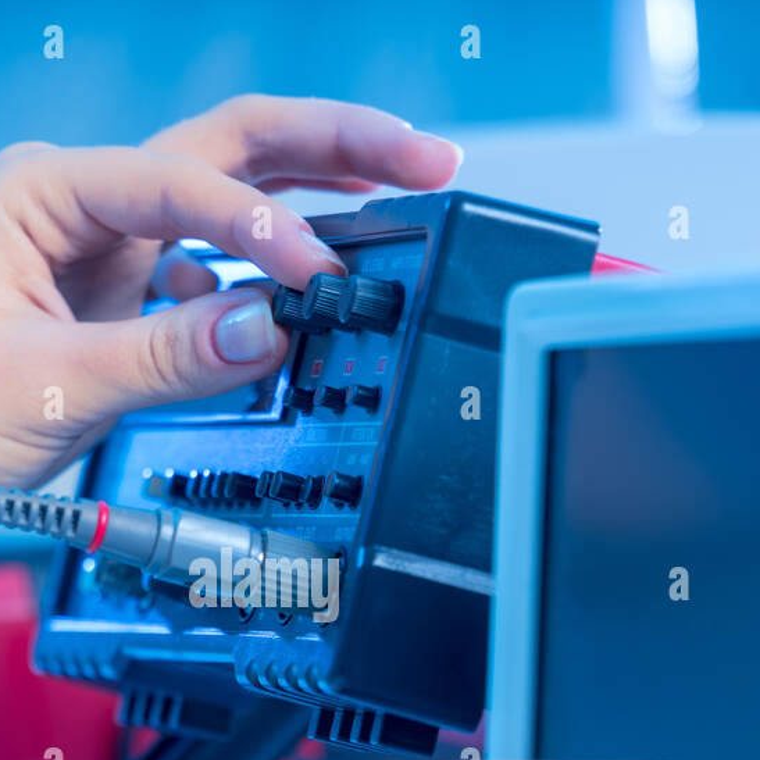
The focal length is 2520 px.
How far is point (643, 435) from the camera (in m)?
0.505
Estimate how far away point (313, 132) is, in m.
0.808
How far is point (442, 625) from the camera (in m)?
0.604
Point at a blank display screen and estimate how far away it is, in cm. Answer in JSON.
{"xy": [662, 534], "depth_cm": 50.4}
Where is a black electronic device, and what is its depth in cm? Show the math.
Position in the image: (334, 491)
Edges: (181, 730), (506, 203)
Size in pixels = √((506 − 181)² + (730 − 203)²) = 619 px
True size ≈ 15.2 cm
Depth = focal length × true size / size in pixels = 2520 × 15.2 / 619 = 61.9 cm
